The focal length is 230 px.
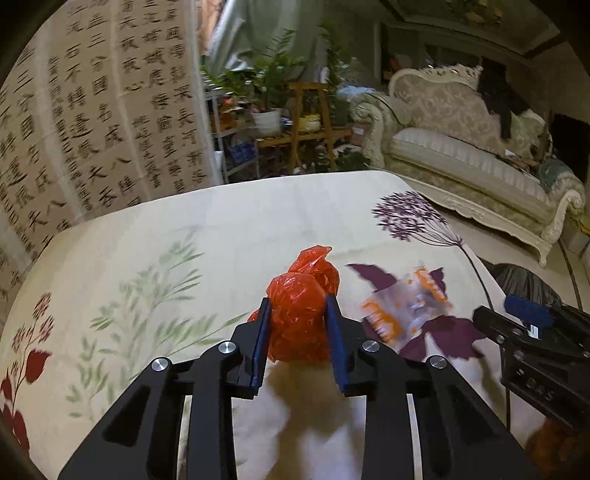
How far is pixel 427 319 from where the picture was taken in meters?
0.16

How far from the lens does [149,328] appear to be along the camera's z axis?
0.16 metres

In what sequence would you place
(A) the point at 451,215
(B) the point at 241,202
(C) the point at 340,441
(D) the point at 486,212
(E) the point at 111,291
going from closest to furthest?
(C) the point at 340,441
(E) the point at 111,291
(B) the point at 241,202
(D) the point at 486,212
(A) the point at 451,215

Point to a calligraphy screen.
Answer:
(92, 122)

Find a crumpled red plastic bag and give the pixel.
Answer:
[301,313]

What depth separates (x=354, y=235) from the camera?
0.797ft

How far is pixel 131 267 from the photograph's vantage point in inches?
8.57

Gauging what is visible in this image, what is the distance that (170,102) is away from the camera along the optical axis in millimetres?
639

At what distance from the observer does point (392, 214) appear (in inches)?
10.62

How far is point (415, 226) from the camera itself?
0.25 metres

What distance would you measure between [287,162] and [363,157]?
0.52 meters

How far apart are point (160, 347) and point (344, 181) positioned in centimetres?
32.8

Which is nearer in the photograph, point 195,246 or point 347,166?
point 195,246

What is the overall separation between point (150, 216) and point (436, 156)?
1.47m

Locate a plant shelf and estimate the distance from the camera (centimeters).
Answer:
[295,122], 99.7 centimeters

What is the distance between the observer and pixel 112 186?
23.55 inches

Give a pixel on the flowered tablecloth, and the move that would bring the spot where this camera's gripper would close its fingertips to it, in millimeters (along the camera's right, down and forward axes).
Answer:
[184, 240], offset (-138, -44, 121)

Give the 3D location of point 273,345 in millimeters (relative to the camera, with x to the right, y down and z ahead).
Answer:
(-13, 54, 117)

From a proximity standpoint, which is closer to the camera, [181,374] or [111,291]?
[181,374]

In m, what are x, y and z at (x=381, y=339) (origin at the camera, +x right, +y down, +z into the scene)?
(0.062, 0.068, 0.151)

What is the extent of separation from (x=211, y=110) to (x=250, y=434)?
1.29 metres
